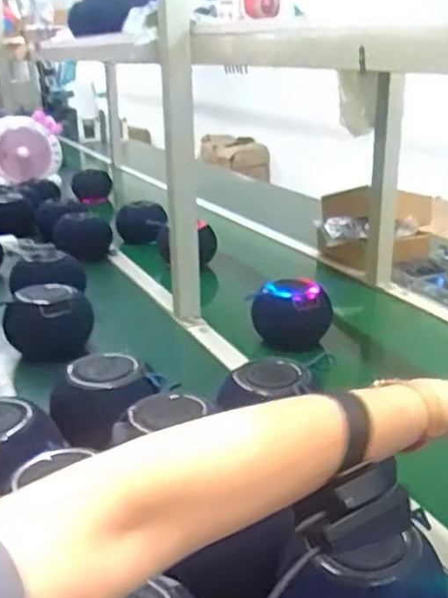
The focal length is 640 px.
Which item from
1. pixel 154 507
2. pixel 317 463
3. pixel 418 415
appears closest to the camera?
pixel 154 507

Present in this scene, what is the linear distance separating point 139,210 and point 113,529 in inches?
55.00

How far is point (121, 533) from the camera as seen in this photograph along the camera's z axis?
32.0 cm

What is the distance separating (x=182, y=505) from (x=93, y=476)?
0.158 ft

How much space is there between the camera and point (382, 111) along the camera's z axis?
1273mm

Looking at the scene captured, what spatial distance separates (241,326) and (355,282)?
1.055 feet

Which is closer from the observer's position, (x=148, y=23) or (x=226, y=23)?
(x=226, y=23)

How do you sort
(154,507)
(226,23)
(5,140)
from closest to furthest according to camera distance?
(154,507) → (226,23) → (5,140)

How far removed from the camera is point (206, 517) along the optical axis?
34.4 centimetres

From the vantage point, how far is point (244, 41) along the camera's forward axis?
1.057 meters

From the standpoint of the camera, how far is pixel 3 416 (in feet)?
2.266

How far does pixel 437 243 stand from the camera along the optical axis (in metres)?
1.447

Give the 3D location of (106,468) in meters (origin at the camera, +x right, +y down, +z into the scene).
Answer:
(-0.059, 0.087, 0.336)

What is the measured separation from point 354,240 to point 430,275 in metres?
0.191

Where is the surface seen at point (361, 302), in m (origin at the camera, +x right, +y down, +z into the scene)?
(0.315, 0.009, 1.434)

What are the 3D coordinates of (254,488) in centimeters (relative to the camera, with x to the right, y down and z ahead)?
(1.8, 10.6, 35.6)

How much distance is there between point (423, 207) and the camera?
157.9 cm

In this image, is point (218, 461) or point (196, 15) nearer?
point (218, 461)

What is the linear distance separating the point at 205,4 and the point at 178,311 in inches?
20.69

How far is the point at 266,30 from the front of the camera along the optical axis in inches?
41.07

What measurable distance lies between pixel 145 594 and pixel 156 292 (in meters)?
0.961

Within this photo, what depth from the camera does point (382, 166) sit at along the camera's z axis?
1.315 m

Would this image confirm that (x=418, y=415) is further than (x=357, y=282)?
No
